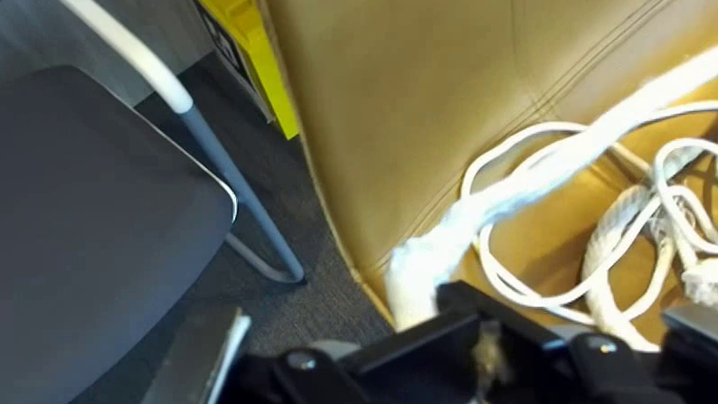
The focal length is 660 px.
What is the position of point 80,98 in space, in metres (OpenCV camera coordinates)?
(-0.431, -0.160, 1.035)

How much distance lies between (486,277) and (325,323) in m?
0.846

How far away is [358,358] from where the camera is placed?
0.124m

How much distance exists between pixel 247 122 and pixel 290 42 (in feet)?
4.050

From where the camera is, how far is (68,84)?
1051 millimetres

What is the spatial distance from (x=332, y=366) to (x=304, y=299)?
1235 mm

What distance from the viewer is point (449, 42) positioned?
440 mm

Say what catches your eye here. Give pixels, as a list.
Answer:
- white braided rope (551,169)

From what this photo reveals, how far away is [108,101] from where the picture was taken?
1.025 m

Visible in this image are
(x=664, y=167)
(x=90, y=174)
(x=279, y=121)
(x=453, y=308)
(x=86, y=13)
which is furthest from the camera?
(x=279, y=121)

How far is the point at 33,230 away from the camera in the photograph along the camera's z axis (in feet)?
3.061

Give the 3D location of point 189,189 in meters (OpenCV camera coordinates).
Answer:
(-0.237, -0.017, 0.924)

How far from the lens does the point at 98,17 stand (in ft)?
2.567

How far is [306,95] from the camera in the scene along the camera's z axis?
1.197 feet

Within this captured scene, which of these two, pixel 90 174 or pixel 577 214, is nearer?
pixel 577 214

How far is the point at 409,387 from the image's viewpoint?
0.426 ft

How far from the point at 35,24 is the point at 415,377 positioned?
1.347 m

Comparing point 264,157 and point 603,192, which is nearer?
point 603,192
